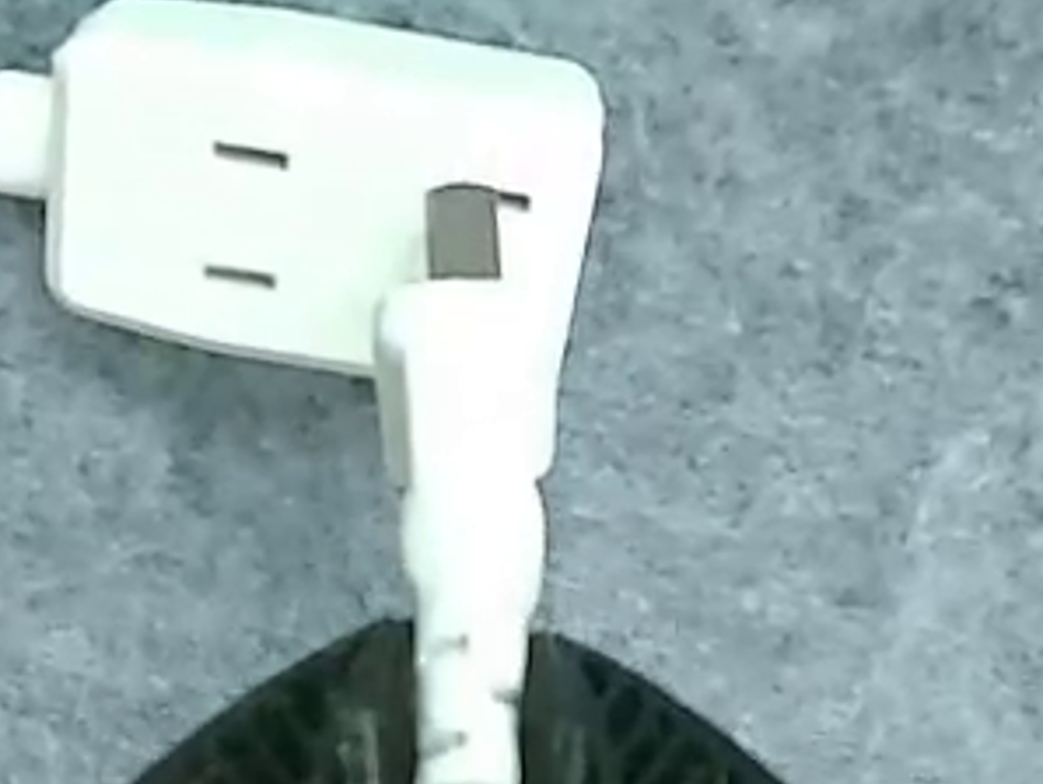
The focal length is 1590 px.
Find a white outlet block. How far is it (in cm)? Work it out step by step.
Pixel: (236, 166)
Endpoints: (257, 354), (313, 16)
Span in the image = √((313 − 257)² + (354 − 16)²) = 343 px
True span ≈ 3.3 cm
Distance = focal length × true span ÷ span in the image = 1590 × 3.3 ÷ 343 = 15.3 cm
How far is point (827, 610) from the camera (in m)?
0.199
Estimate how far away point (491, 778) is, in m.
0.119
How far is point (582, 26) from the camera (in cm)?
16.9
